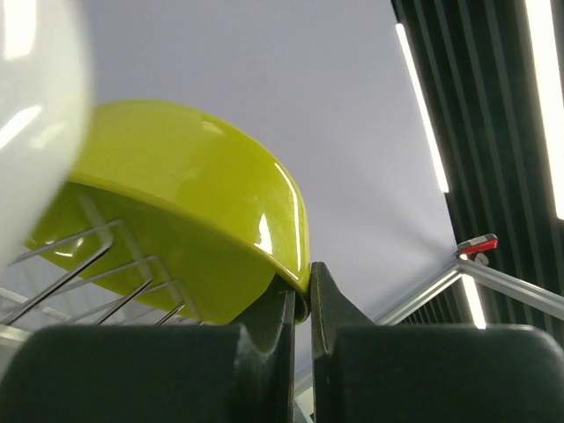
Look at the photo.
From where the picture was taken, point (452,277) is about 34.9 inches away.
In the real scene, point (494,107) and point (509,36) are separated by 15.0 inches, point to point.
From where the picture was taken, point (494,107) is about 78.6 inches away.
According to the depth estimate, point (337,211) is 30.2 inches from the camera.
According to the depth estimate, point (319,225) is 29.9 inches from the camera.
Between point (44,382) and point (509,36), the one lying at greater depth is point (509,36).
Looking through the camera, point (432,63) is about 87.2 inches away.
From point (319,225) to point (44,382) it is 28.9 inches.
